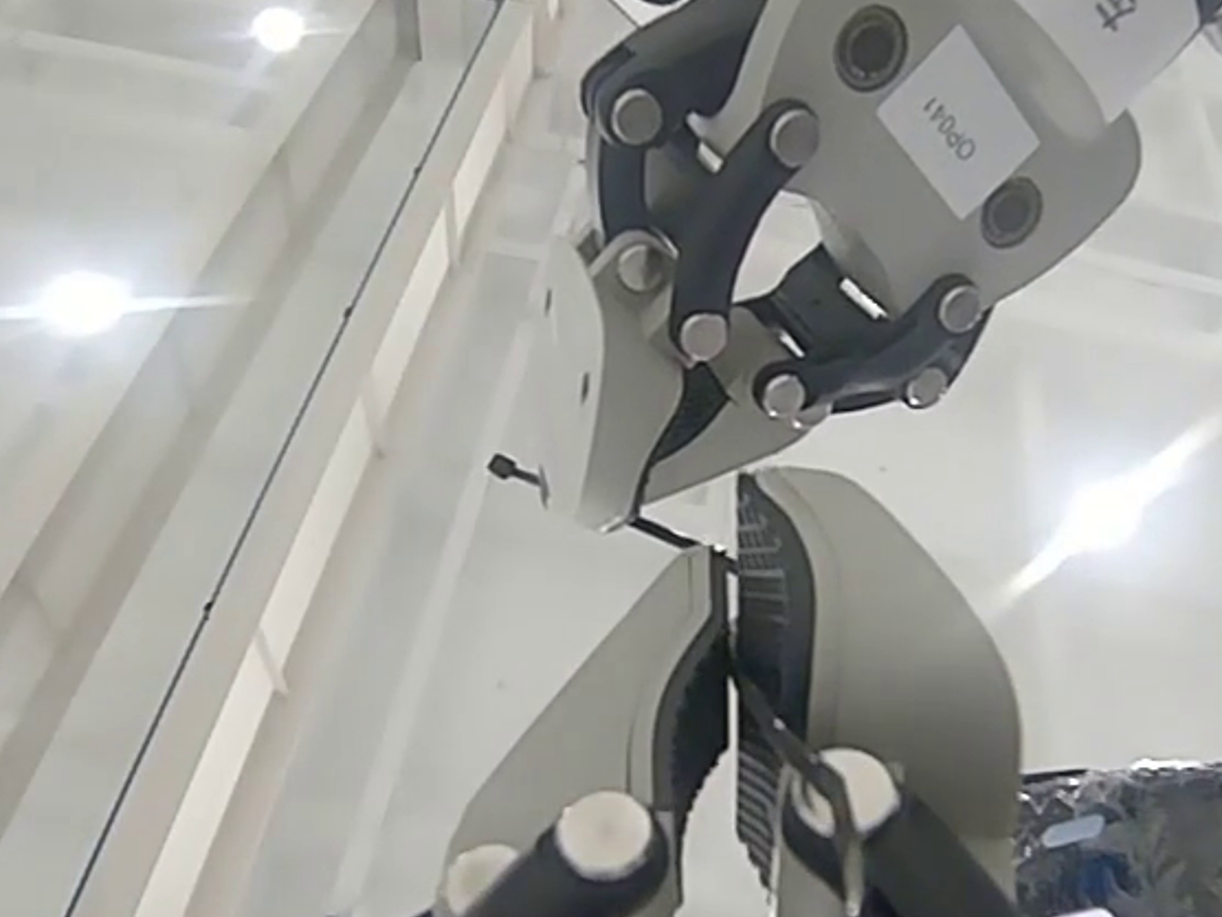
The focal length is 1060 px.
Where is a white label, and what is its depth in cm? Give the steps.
Pixel: (957, 119)
Opposite edges: (914, 161), (1004, 87)
Apparent size = √((1004 − 914)² + (161 − 87)²) = 117 px
Physical size ≈ 1.8 cm
Depth = focal length × physical size / apparent size = 1060 × 1.8 / 117 = 16.3 cm
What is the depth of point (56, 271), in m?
3.719
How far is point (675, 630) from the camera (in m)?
0.117
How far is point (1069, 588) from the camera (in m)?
3.869
